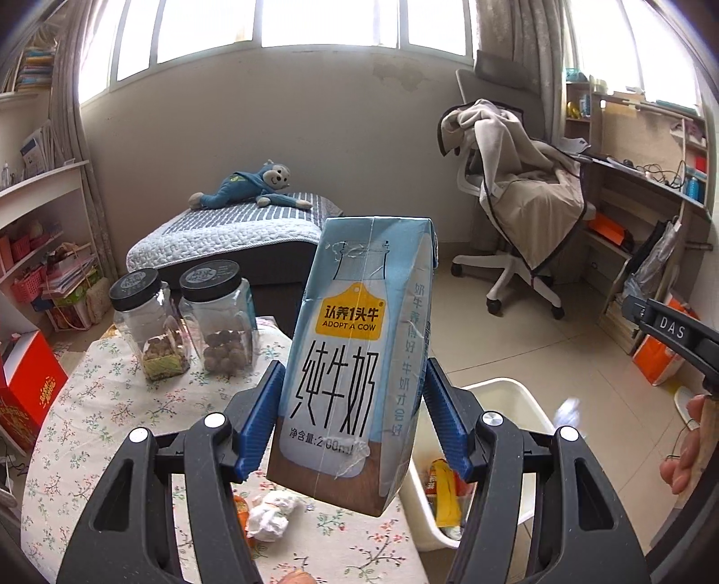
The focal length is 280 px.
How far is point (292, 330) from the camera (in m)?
0.74
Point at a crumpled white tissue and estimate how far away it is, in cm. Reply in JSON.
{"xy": [270, 517], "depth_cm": 19.2}
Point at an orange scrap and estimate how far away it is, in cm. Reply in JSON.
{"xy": [243, 508], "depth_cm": 21.5}
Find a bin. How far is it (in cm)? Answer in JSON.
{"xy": [503, 386], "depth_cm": 37.7}
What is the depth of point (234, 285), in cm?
34.8
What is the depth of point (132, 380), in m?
0.35
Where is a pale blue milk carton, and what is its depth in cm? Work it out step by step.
Location: (360, 350)
Edges: (290, 349), (424, 371)
Size in the image = √((424 - 290)² + (371 - 349)²) = 136 px
True size ≈ 5.1 cm
Depth = focal length · true size / size in the image = 280 · 5.1 / 136 = 10.5 cm
